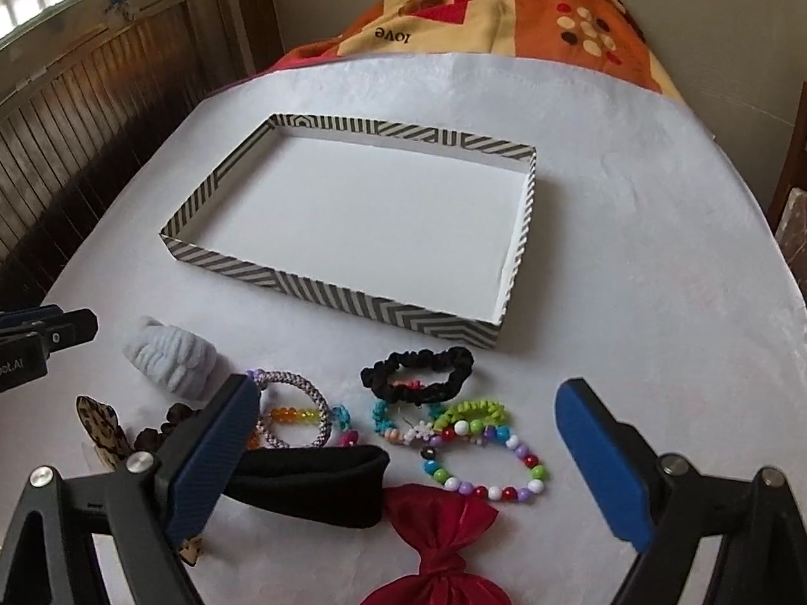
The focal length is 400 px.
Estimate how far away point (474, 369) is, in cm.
27.4
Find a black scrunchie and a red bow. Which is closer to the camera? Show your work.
Black scrunchie: at (455, 358), depth ~ 26.5 cm
Red bow: at (448, 599), depth ~ 15.8 cm
Compare the depths: 15.8 < 26.5
Closer to the camera: red bow
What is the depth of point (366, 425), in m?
0.251
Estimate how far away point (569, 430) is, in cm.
10.1
